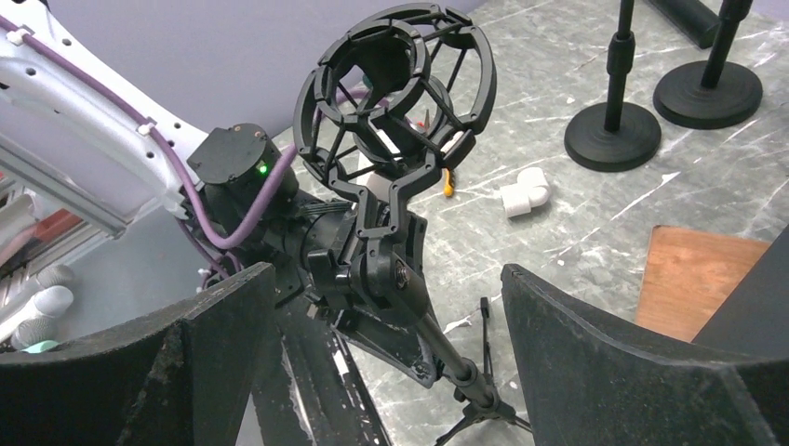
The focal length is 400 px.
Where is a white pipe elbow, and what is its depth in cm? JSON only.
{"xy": [527, 194], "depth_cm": 47.1}
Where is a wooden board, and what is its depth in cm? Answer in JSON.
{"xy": [700, 262], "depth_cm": 38.7}
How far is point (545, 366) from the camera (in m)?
0.10
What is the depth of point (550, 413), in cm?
9.9
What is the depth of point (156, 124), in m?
0.34
